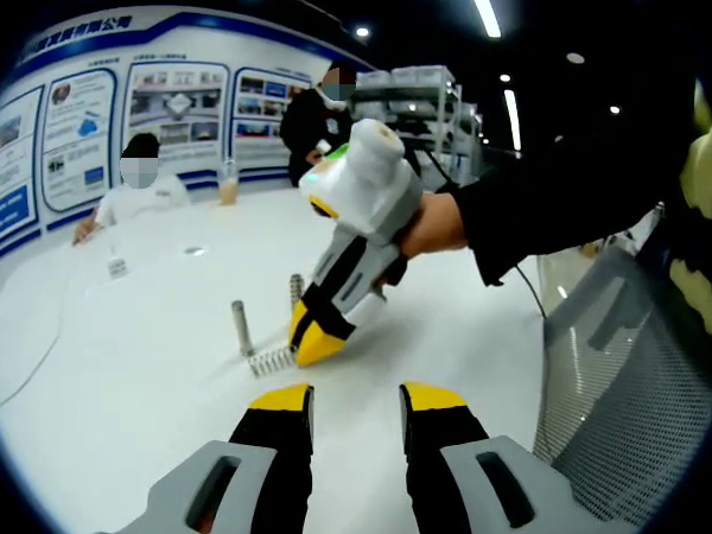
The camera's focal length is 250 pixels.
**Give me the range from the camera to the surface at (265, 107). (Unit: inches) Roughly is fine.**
It's about 80 in away.

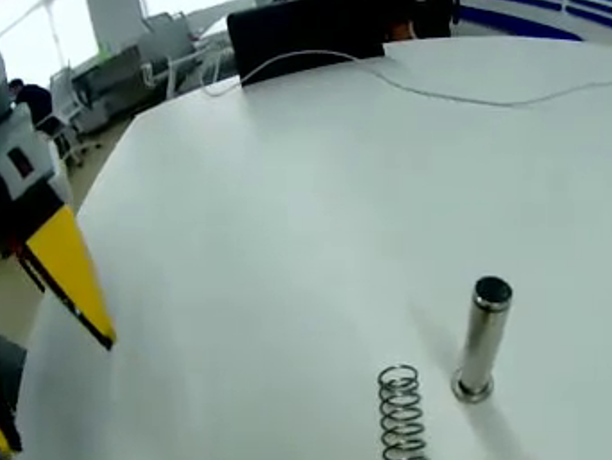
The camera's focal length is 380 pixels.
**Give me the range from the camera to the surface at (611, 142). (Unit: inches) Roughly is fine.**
It's about 10 in away.

